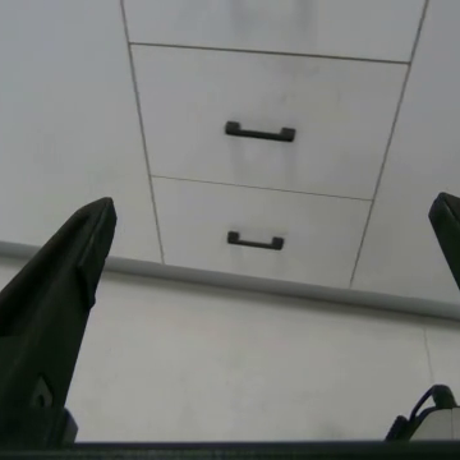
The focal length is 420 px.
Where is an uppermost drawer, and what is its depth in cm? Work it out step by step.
Position in the image: (366, 30)
Opposite edges: (129, 30), (415, 30)
Size in pixels = 415 - 129 = 286 px
Actual size ≈ 37.1 cm
Depth = focal length · actual size / size in pixels = 420 · 37.1 / 286 = 54.5 cm
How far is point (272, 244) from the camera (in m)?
0.75
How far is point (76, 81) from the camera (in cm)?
63.0
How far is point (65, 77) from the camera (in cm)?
62.9
